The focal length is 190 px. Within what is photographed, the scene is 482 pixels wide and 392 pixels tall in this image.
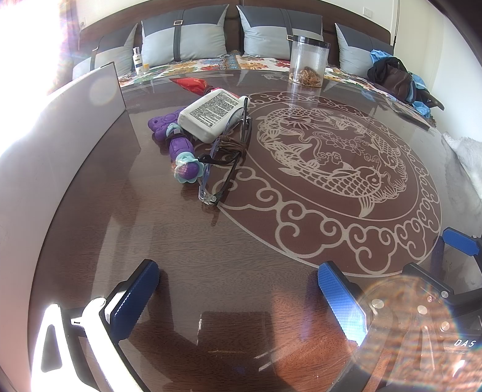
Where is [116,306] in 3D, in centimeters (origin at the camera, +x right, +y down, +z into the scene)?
(-5.4, 4.7, 5.8)

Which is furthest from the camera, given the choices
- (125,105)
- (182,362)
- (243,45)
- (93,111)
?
(243,45)

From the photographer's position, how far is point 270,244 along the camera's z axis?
0.124 metres

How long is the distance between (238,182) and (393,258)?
150mm

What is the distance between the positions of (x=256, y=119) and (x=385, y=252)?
0.208m

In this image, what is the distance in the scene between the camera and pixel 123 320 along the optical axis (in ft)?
0.190

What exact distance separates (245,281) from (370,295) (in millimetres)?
91

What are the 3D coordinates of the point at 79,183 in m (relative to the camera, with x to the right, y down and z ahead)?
(-0.186, -0.018, 0.160)

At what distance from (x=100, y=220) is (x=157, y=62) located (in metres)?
1.159

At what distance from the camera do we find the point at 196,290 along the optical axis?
102 millimetres

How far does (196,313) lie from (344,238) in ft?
0.381

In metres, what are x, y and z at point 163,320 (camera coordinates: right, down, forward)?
(-0.046, 0.074, 0.088)

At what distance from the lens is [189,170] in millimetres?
143

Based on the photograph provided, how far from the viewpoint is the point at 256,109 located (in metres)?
0.253

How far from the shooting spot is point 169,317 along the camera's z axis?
90 mm

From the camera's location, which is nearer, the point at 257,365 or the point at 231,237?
the point at 257,365

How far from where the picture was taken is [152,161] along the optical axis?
0.178 m

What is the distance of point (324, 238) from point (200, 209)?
9.5 cm

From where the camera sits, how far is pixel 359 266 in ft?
0.364

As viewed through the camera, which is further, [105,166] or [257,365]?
[105,166]

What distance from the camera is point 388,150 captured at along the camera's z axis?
21.3 centimetres

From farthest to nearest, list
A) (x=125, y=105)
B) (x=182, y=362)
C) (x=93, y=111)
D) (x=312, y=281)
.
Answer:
(x=125, y=105), (x=93, y=111), (x=312, y=281), (x=182, y=362)

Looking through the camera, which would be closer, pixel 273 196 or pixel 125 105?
pixel 273 196
